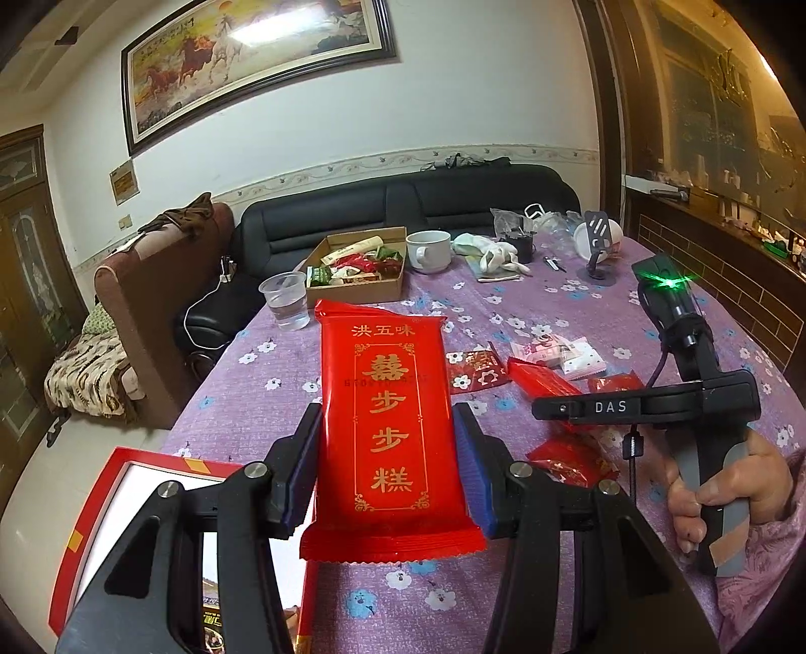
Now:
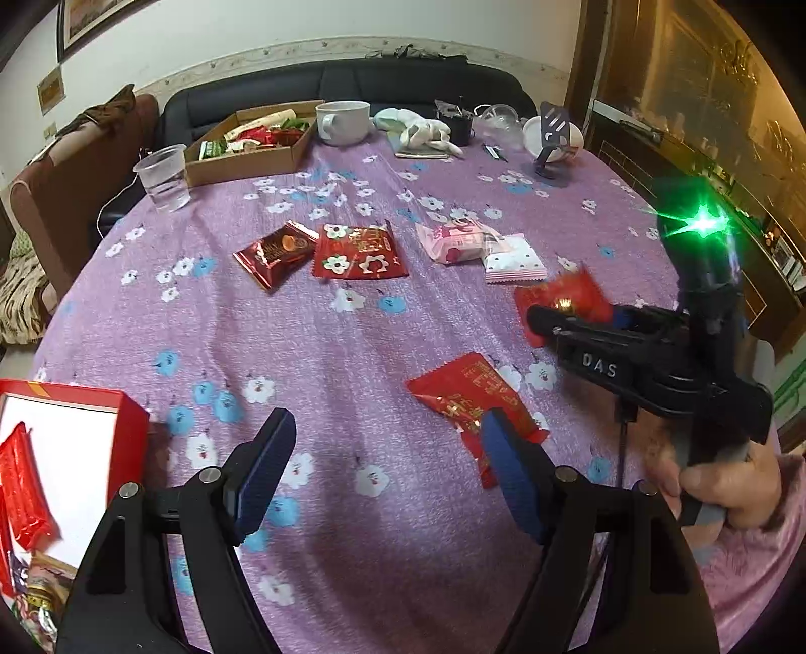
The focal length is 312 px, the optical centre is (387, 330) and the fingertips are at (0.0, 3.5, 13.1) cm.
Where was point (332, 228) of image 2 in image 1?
[452, 355]
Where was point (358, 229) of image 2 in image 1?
[471, 353]
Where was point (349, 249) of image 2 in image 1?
[468, 369]
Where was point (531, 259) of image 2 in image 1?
[594, 358]
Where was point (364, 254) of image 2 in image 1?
[480, 372]
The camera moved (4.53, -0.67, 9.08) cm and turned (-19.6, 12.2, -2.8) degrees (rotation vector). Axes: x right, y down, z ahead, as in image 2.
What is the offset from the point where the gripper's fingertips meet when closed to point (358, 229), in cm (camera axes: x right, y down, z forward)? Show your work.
In image 1: (471, 353)
Lens distortion: too large to triangulate
Depth by eye ≈ 24.4 cm
Right of the camera ≈ -2.3 cm
Down from the camera ≈ -8.2 cm
From the fingertips = (right, down, depth) - fingertips = (-2.3, -8.2, 24.4) - (0.0, 3.5, 13.1) = (-2.3, -11.7, 11.3) cm
Is that point where the fingertips would close? no
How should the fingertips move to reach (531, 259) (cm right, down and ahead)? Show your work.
In image 1: (594, 358)
Lens distortion: too large to triangulate
Depth by eye ≈ 23.1 cm
Right of the camera ≈ 11.9 cm
Down from the camera ≈ -5.8 cm
From the fingertips = (right, down, depth) - fingertips = (11.9, -5.8, 23.1) - (0.0, 3.5, 13.1) = (11.9, -9.3, 10.0) cm
Is that point where the fingertips would close? no
